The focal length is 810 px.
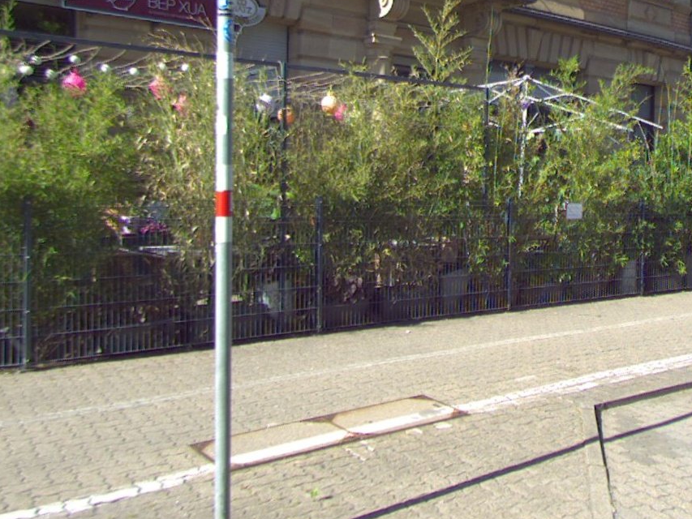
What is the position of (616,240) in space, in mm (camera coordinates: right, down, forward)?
(3627, -234, 10384)

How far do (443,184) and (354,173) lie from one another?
1285mm

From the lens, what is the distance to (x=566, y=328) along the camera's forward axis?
7923mm

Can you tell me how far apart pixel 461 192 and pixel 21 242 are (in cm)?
445

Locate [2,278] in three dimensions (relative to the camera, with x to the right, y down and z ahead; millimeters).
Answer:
(-2579, 124, 6647)

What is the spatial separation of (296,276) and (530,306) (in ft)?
10.1

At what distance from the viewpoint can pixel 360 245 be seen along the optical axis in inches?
326

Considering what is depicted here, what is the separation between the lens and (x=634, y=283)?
34.7ft

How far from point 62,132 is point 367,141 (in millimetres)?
3798

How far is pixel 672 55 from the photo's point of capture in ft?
50.7

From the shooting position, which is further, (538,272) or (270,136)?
(538,272)

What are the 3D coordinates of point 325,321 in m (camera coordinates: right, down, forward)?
(-0.17, 0.57, 8.01)

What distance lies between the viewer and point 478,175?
9157mm

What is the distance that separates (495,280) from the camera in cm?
926

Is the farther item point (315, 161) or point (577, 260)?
point (577, 260)

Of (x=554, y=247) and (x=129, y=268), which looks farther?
(x=554, y=247)

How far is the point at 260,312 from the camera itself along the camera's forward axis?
25.2 feet

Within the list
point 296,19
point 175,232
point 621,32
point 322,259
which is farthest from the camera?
point 621,32

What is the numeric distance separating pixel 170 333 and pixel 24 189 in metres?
1.63

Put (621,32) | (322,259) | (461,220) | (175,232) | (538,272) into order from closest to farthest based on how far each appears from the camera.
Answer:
(175,232) < (322,259) < (461,220) < (538,272) < (621,32)

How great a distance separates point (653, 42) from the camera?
15.1 metres

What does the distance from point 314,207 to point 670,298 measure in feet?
16.5

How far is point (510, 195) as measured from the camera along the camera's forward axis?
29.8ft
